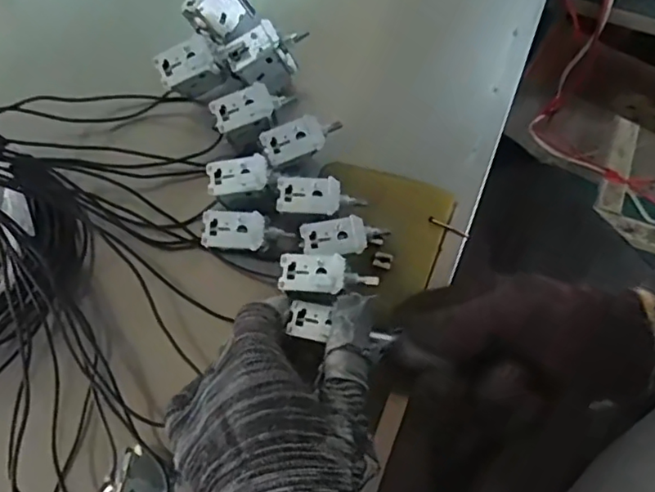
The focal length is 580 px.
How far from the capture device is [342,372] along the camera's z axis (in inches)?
12.01

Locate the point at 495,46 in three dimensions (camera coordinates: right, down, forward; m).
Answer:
(0.176, -0.209, 0.607)

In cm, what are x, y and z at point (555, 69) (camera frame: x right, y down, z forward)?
(28.1, -21.7, 71.2)

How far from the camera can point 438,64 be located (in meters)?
0.65

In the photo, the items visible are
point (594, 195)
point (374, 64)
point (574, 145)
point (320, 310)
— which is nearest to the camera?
point (320, 310)

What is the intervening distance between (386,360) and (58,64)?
1.364 feet

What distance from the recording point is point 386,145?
733 mm

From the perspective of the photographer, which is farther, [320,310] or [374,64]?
[374,64]

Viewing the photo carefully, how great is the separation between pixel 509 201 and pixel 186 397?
380mm

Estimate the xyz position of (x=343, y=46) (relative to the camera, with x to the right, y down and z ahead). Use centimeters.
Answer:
(1.8, -22.7, 65.9)

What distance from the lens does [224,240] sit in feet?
1.18

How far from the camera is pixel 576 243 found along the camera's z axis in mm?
561

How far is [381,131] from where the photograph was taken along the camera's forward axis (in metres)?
0.72

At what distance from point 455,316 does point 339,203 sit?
104mm

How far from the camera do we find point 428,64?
0.66 m

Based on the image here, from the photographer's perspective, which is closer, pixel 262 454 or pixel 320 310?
pixel 262 454

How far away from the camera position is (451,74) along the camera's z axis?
0.66 m

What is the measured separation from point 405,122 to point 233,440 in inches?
20.29

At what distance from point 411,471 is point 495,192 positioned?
0.28m

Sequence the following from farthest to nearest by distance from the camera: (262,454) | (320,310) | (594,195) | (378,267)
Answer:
(594,195)
(378,267)
(320,310)
(262,454)

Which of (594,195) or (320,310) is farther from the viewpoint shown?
(594,195)

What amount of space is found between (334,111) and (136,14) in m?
0.27

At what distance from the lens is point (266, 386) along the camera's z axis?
284 mm
